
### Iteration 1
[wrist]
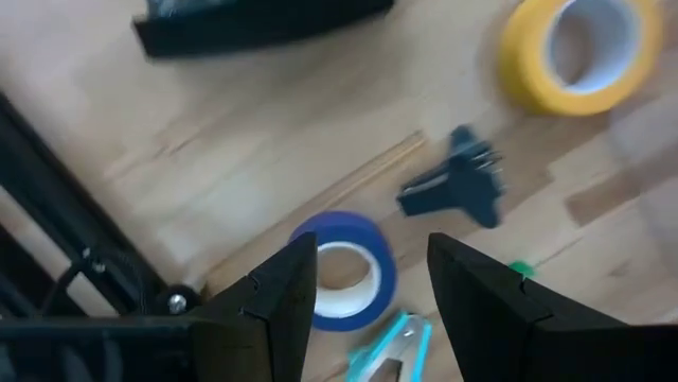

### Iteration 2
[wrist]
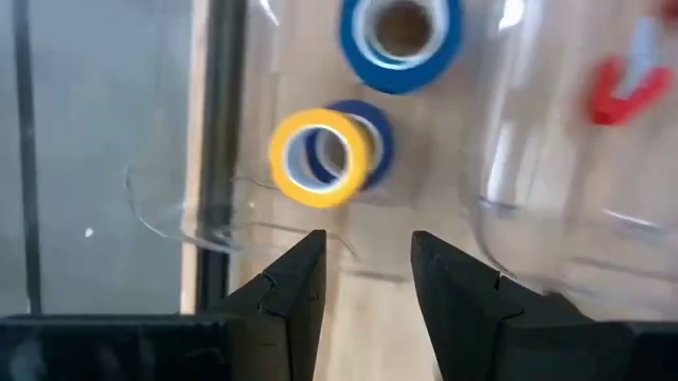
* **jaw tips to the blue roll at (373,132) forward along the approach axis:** 127 mm
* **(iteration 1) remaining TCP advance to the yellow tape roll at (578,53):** 103 mm
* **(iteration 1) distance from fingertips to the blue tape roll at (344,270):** 102 mm
